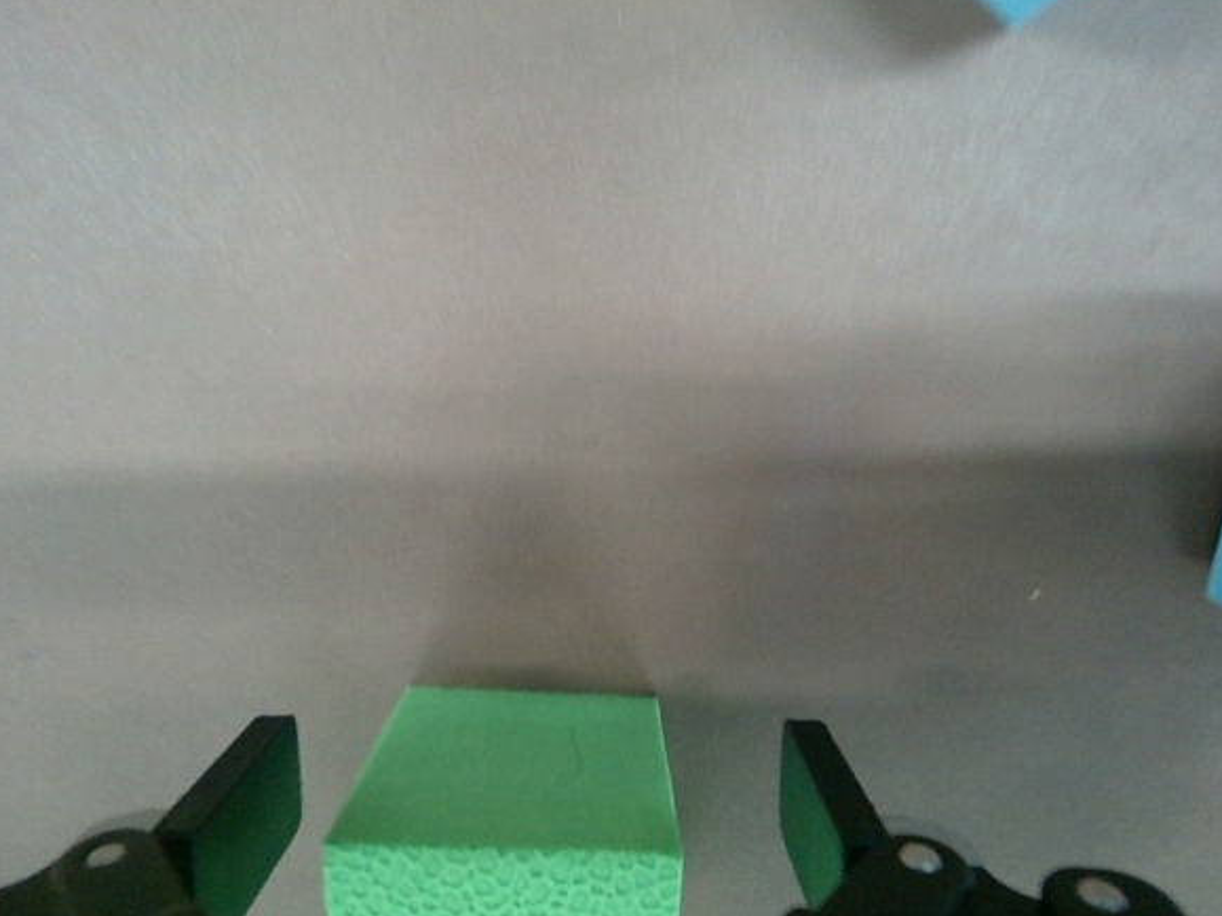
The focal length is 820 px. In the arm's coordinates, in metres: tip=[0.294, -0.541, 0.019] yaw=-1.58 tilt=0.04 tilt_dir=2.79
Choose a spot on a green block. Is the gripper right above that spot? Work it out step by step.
Green block: at (503, 855)
Where the gripper would land: (540, 765)
Error right in the image ≈ -0.003 m
Error up in the image ≈ 0.003 m
Image right, in the arm's axes = (cos(yaw), sin(yaw)) = (cos(-1.58), sin(-1.58)) = (-0.009, -1.000)
Image up, in the arm's axes = (-sin(yaw), cos(yaw)) = (1.000, -0.009)
Move = error right × image right + error up × image up = -0.003 × (-0.009, -1.000) + 0.003 × (1.000, -0.009) = (0.003, 0.003) m
New position = tip + move = (0.294, -0.541) + (0.003, 0.003) = (0.297, -0.538) m
Length of the move = √(0.003² + 0.003²) = 0.004 m
Lined up (within 0.02 m)? 0.004 < 0.02, so yes
